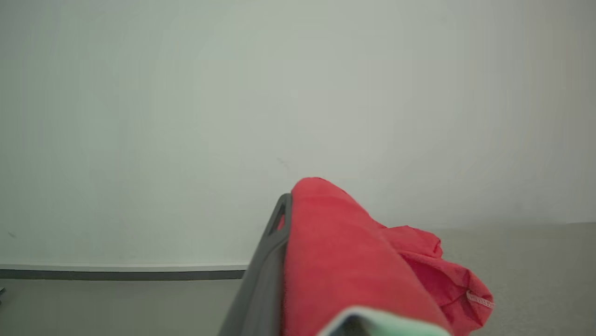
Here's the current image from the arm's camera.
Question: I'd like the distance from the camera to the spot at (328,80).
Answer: Approx. 60.0 cm

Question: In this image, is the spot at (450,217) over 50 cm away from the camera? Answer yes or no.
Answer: Yes

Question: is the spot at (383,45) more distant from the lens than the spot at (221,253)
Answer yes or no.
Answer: No

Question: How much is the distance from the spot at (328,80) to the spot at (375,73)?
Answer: Approx. 12.5 cm

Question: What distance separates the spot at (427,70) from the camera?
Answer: Approx. 60.1 cm

